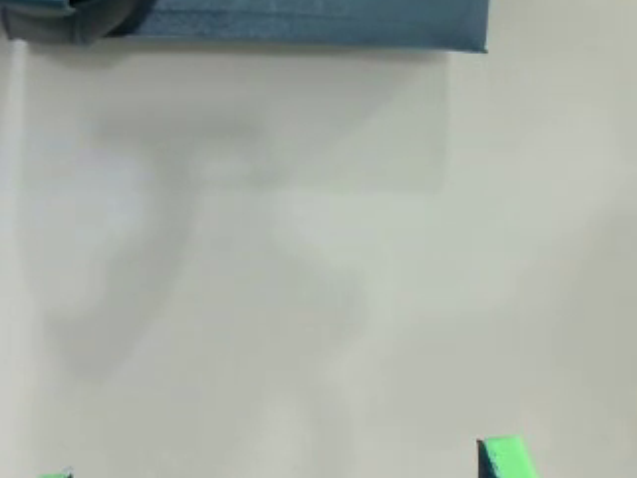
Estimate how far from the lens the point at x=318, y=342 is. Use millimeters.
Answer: The point at x=318, y=342 lies at roughly 378 mm from the camera.
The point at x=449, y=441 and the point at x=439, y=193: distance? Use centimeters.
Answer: The distance from the point at x=449, y=441 to the point at x=439, y=193 is 14.0 cm.
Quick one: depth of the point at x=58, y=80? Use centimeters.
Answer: From the viewpoint of this photo, the point at x=58, y=80 is 34.4 cm away.
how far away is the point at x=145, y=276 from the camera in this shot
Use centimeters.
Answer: Relative to the camera, the point at x=145, y=276 sits at a depth of 35.9 cm.
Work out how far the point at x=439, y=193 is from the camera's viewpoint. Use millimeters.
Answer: The point at x=439, y=193 lies at roughly 385 mm from the camera.
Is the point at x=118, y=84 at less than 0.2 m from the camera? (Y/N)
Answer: N
